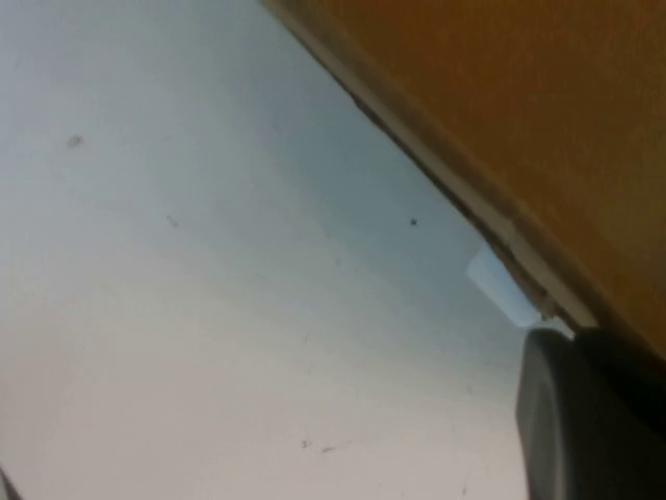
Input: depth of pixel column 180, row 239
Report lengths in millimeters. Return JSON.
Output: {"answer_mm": 355}
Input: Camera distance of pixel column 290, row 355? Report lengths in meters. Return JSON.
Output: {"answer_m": 0.334}
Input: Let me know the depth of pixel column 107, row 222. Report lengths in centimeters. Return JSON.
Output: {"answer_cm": 36.0}
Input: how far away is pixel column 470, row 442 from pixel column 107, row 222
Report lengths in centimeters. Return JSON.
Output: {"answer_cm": 23.1}
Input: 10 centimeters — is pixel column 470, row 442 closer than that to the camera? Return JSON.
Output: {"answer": false}
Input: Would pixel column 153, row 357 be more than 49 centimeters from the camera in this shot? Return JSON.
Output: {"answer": false}
